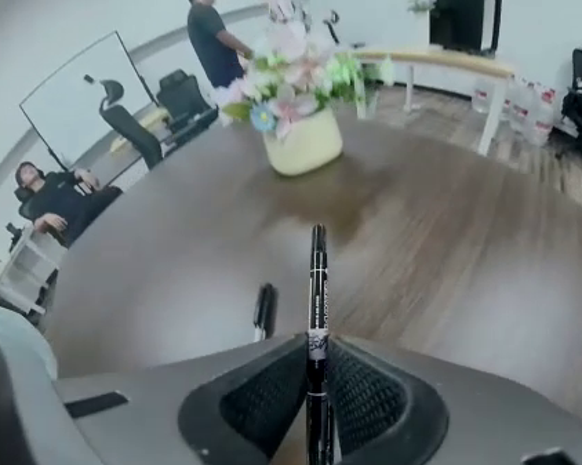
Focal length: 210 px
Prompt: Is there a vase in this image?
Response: Yes.

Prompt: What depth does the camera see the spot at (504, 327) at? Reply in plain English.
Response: 11.8 cm, roughly.

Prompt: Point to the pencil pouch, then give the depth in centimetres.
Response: This photo doesn't show any pencil pouch.

